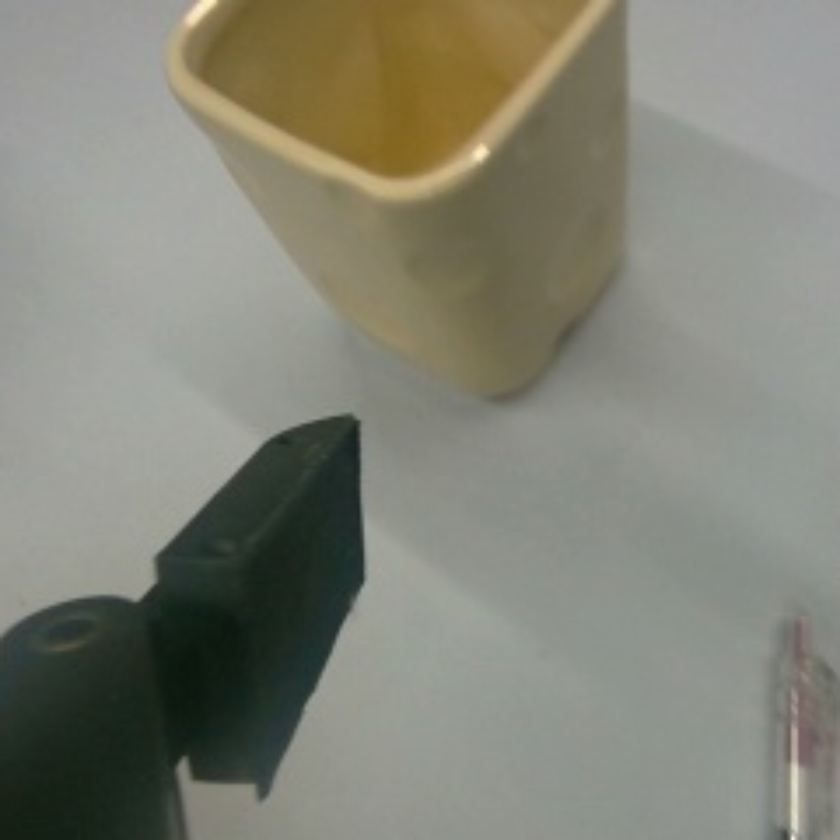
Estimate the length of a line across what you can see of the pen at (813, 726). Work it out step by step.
True span ~ 1.7 cm
Edges: (774, 725), (837, 727)
Span in pixels = sqrt((837 - 774)**2 + (727 - 725)**2) = 63 px
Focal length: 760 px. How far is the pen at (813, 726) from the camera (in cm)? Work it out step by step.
Distance = focal length * true span / span in pixels = 760 * 1.7 / 63 = 20.5 cm
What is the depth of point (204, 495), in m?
0.251
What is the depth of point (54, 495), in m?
0.259
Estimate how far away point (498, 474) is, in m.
0.242
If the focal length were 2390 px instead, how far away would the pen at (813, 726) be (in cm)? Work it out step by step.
Distance = focal length * true span / span in pixels = 2390 * 1.7 / 63 = 64.5 cm
